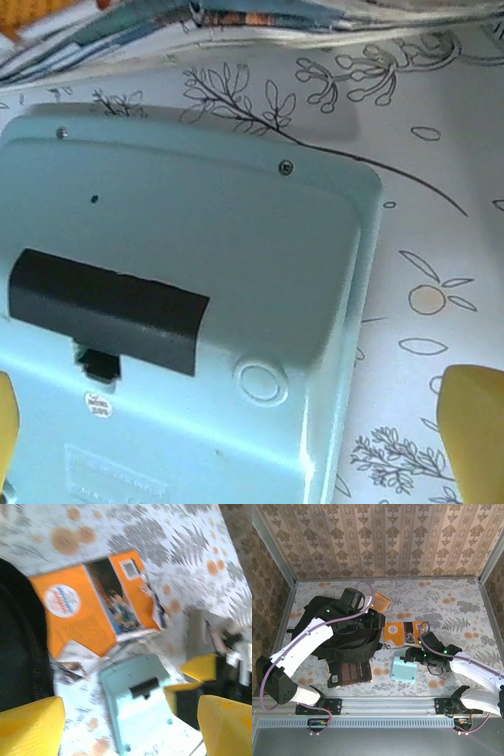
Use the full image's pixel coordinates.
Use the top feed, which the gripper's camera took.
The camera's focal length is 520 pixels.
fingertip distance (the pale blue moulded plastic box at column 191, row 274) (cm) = 3.5
